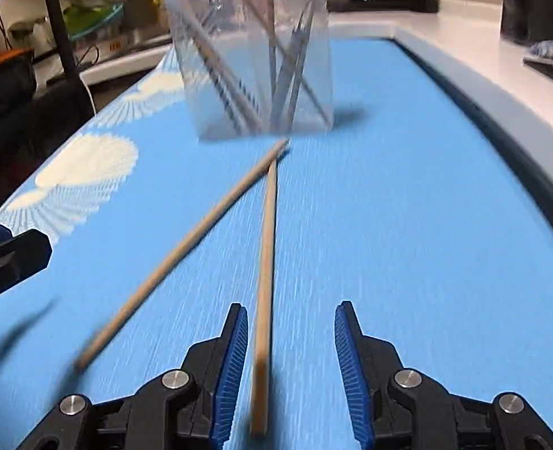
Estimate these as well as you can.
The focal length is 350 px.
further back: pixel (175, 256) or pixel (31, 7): Pixel (31, 7).
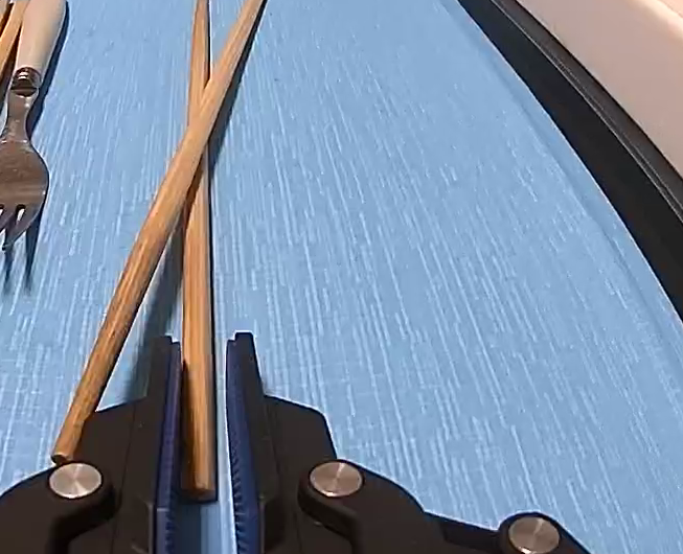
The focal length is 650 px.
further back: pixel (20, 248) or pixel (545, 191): Pixel (545, 191).
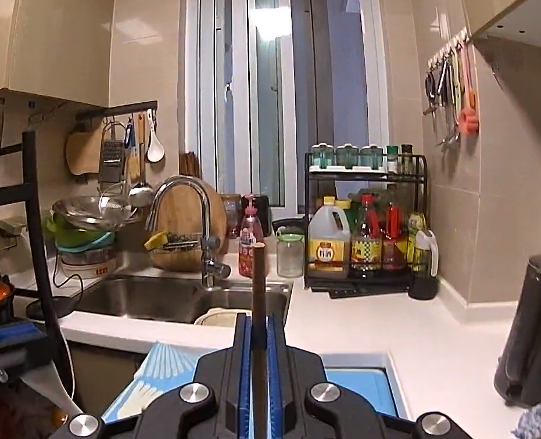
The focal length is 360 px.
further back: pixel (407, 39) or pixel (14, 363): Pixel (407, 39).
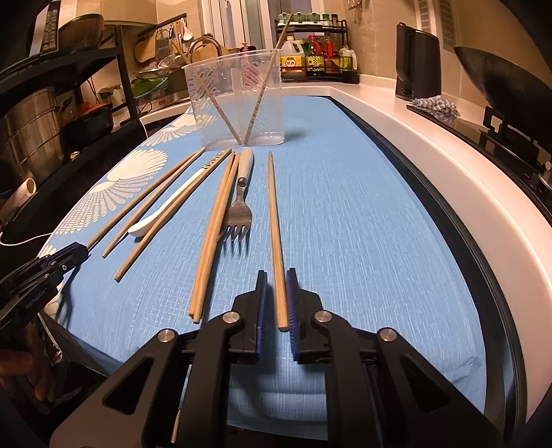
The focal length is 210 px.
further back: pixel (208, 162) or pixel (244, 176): Pixel (208, 162).
